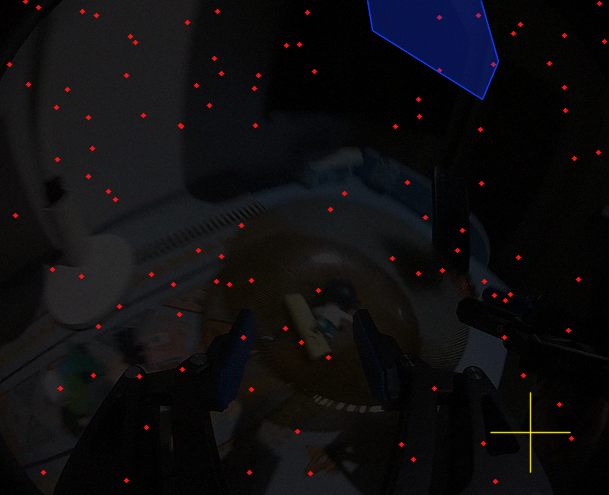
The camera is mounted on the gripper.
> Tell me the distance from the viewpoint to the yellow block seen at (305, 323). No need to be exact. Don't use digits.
twenty-four centimetres
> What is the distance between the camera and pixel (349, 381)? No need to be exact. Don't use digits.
twenty-one centimetres
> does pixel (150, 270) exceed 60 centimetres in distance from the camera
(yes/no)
no
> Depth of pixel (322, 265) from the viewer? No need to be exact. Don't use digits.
thirty-two centimetres
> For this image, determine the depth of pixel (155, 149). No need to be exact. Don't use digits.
twenty-eight centimetres
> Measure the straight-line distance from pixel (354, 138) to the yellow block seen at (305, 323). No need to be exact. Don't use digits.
fifty-seven centimetres
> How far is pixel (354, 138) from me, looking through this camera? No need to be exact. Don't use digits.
sixty centimetres
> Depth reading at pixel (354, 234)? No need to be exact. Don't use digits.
thirty-four centimetres
